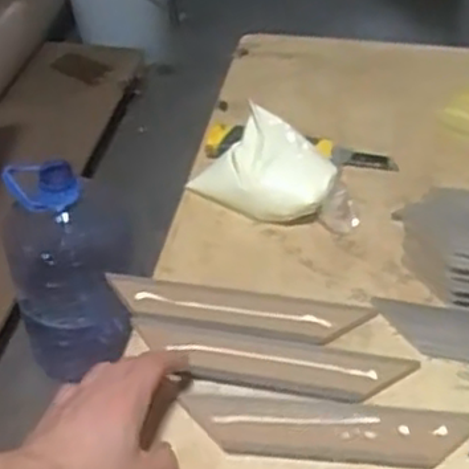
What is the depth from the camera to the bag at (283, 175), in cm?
80.6
